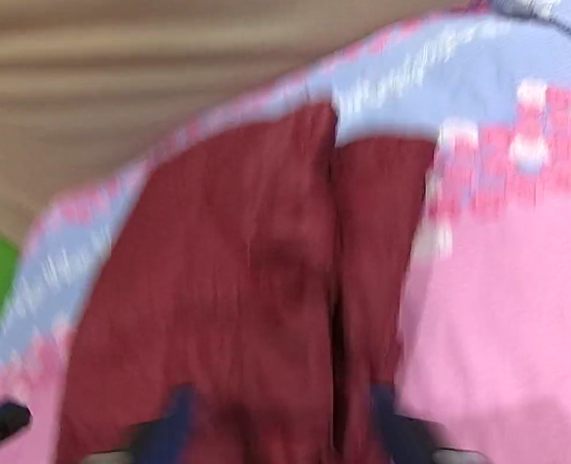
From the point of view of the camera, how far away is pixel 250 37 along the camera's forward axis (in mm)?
464

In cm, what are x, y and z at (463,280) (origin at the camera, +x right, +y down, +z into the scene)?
(12.2, 2.9, 22.6)

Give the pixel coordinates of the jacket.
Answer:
(256, 317)

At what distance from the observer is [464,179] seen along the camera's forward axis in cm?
28.9

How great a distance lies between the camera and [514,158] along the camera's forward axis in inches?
10.73

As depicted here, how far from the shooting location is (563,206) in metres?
0.22

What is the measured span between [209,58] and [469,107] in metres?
0.35

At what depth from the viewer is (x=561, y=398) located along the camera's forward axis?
136 mm

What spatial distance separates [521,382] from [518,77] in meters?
0.32

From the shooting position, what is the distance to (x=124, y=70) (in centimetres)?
47.1

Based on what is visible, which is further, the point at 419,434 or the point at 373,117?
the point at 373,117

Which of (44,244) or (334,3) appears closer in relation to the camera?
(334,3)

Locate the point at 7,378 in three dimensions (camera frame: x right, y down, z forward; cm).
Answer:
(-55.6, 25.8, 51.7)

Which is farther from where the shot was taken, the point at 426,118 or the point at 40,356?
the point at 40,356

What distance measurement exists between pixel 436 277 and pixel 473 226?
57mm

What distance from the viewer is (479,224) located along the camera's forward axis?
252mm

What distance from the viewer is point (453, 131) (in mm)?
327

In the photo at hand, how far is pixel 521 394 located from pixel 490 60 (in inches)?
14.31
